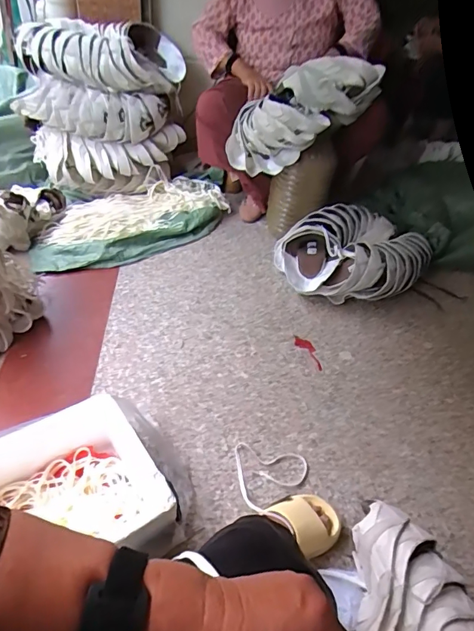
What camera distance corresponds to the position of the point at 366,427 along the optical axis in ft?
3.25

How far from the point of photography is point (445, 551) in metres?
0.81

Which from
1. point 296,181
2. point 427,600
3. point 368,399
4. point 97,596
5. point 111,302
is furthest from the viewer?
point 296,181

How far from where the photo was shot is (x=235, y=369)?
1079mm

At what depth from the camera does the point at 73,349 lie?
1.07 metres

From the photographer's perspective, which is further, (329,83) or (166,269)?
(166,269)

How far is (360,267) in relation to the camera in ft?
3.91

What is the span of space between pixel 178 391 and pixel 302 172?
2.400ft

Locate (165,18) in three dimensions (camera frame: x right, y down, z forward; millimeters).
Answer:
(-201, -840, 1240)

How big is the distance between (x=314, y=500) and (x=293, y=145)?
2.946ft

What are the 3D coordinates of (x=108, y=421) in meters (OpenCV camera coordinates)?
(-0.229, 0.191, 0.787)

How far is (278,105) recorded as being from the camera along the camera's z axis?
3.838ft

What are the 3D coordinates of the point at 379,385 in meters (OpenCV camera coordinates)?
(0.354, 0.174, 1.087)

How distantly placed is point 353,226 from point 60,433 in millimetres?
982

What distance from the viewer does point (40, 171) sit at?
1622 millimetres

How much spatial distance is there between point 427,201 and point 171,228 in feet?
2.91

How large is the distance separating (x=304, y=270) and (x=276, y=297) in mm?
119

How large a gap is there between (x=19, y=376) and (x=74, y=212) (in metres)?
0.63

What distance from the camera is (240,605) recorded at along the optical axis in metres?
0.28

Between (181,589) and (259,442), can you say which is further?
(259,442)

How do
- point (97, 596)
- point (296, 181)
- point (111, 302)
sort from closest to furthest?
point (97, 596) < point (111, 302) < point (296, 181)

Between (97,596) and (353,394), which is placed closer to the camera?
(97,596)

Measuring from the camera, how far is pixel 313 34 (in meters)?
1.33
